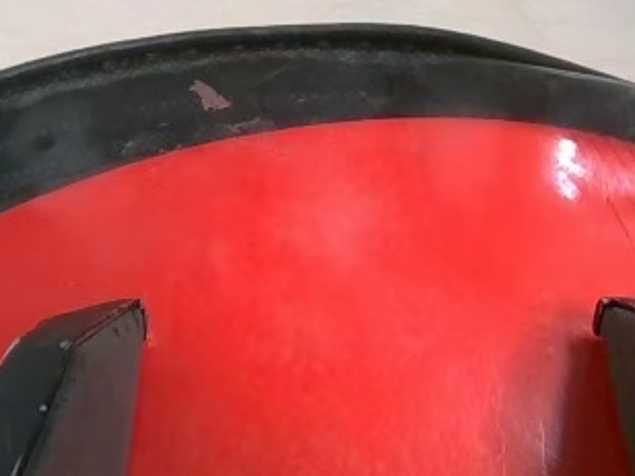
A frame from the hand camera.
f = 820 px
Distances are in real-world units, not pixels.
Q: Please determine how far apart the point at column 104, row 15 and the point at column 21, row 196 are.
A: 5.7 centimeters
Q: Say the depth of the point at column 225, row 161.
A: 12.4 centimeters
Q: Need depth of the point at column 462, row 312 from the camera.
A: 10.9 centimeters
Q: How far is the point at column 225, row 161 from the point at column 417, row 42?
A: 4.0 centimeters
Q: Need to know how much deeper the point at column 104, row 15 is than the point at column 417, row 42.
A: 2.4 centimeters
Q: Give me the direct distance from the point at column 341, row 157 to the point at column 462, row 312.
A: 3.1 centimeters
